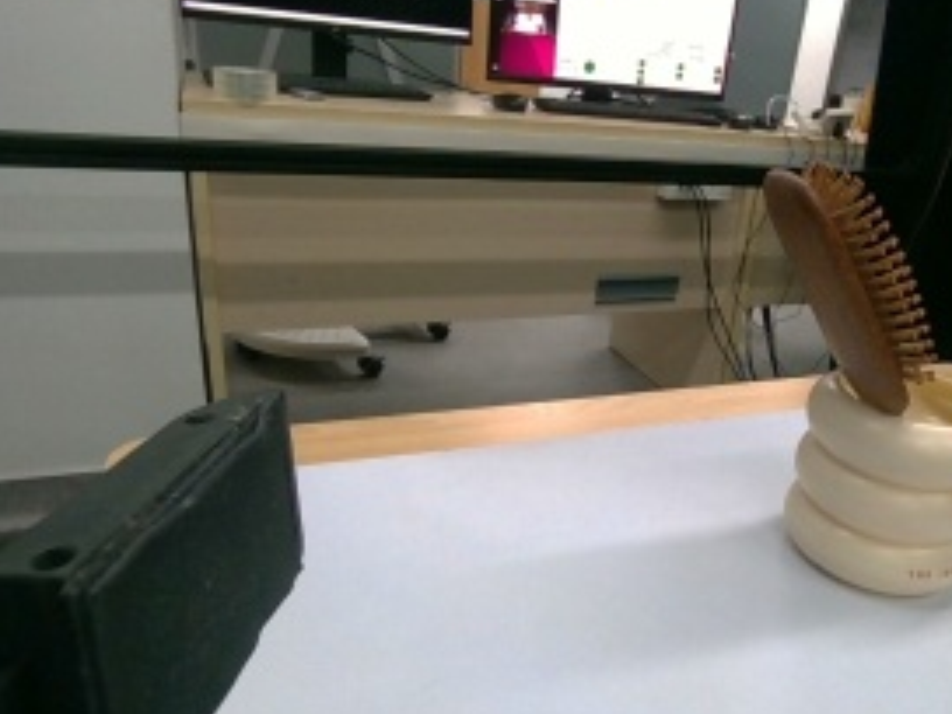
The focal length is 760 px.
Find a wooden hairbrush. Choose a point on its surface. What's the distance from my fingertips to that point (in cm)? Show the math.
Where the fingertips would meet: at (637, 421), depth: about 11.4 cm
Wooden hairbrush: at (845, 257), depth: about 33.1 cm
Forward = object depth - fingertip depth = 33.1 - 11.4 = 21.7 cm
Right of the fingertips: about 11.0 cm
Down from the fingertips: about -5.7 cm
Total distance = sqrt(forward^2 + right^2 + down^2) = sqrt(21.7^2 + 11.0^2 + (-5.7)^2) = 25.0 cm
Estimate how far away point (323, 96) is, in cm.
144.3
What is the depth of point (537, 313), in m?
1.688
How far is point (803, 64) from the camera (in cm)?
433.0
